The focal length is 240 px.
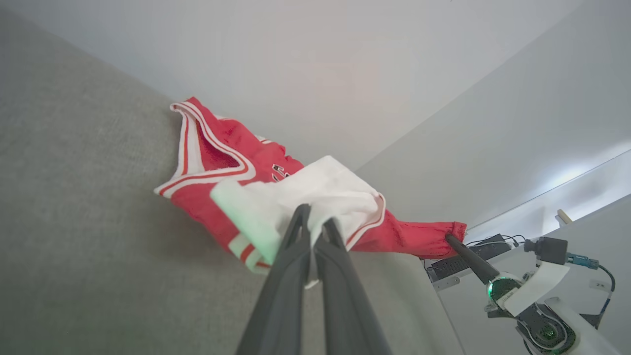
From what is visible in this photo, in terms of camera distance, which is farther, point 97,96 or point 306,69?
point 306,69

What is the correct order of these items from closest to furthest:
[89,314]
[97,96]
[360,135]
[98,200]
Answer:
1. [89,314]
2. [98,200]
3. [97,96]
4. [360,135]

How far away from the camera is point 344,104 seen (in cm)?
53.8

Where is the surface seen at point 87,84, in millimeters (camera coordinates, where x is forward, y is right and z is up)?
(227, -222, 82)

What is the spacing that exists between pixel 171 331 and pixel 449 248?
0.404m

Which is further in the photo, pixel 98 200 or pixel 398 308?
pixel 398 308

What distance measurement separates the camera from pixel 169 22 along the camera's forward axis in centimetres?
37.2

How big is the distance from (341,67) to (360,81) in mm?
55

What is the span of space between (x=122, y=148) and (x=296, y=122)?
0.377 metres

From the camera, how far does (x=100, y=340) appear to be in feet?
0.402

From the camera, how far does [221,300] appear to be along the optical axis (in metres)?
0.183

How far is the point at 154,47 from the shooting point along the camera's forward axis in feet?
1.280

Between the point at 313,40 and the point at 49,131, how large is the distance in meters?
0.386

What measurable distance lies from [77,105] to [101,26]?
0.251 m

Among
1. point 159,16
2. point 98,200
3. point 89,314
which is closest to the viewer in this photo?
point 89,314

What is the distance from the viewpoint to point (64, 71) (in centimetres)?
21.7

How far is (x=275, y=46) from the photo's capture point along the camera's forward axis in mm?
430

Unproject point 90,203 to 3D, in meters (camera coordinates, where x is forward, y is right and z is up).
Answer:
(0.161, -0.155, -0.026)

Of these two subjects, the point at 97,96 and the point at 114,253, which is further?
the point at 97,96

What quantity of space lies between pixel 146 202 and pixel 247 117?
0.353 metres

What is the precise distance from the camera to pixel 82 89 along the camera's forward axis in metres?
0.218

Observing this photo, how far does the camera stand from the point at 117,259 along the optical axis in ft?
0.499

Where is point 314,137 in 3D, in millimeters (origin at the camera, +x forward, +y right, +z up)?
(591, 2, 75)
